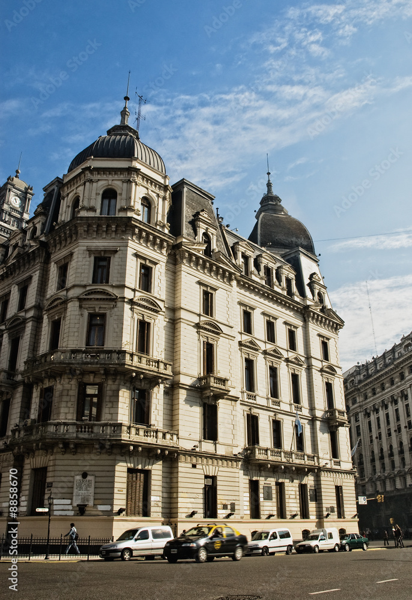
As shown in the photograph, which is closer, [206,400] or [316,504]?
[206,400]

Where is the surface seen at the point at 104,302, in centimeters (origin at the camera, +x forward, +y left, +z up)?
(3466, 683, -18)

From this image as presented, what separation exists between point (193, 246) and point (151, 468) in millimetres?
17256

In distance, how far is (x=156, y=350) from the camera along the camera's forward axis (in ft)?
117

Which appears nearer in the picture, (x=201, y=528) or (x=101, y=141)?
(x=201, y=528)

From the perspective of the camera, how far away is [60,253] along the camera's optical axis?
126 feet

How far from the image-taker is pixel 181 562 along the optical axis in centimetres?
2364

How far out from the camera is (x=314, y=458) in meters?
45.9

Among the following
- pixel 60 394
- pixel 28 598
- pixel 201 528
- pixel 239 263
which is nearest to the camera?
pixel 28 598

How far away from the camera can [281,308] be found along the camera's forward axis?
162 feet

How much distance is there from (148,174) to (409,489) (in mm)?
66608

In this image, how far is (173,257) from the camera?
40375 millimetres

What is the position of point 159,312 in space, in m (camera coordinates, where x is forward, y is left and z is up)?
(36.84, 3.34, -0.88)

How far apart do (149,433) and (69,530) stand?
7.11 meters

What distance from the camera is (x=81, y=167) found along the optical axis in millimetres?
39469

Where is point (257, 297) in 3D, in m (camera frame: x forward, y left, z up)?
(47.25, -4.72, 0.25)

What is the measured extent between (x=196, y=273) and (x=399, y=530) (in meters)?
27.1

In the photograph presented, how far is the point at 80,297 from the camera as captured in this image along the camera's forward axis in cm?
3472

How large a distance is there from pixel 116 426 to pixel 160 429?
11.9ft

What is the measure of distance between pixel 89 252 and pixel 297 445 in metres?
24.8

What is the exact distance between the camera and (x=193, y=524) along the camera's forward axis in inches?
1319

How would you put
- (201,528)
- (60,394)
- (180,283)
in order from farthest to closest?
1. (180,283)
2. (60,394)
3. (201,528)

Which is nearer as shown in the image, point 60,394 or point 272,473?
point 60,394
